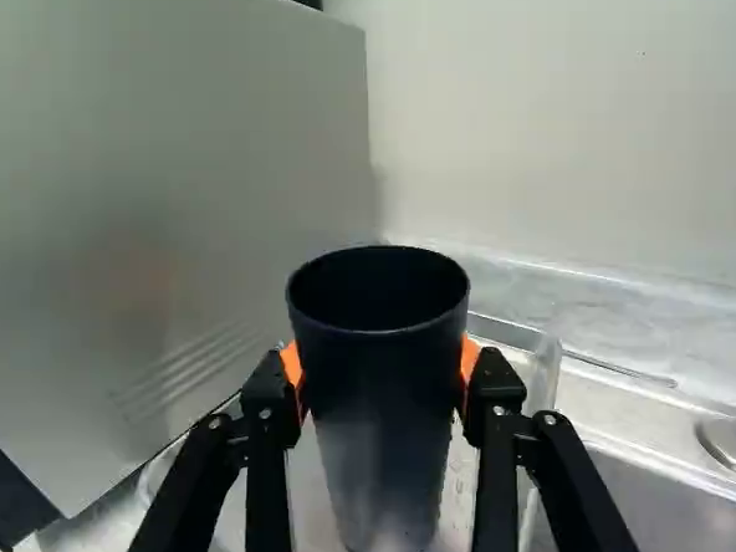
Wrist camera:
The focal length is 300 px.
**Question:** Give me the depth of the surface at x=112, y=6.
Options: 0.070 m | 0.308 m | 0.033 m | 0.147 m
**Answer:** 0.147 m

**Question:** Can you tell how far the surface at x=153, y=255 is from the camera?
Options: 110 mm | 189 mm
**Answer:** 189 mm

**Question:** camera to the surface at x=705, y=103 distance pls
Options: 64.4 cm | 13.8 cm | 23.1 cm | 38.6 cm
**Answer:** 23.1 cm

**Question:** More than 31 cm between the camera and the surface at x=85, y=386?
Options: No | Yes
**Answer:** No

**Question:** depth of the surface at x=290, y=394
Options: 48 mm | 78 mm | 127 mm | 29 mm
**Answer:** 127 mm

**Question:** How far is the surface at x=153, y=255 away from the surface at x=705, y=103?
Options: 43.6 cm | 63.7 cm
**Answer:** 43.6 cm

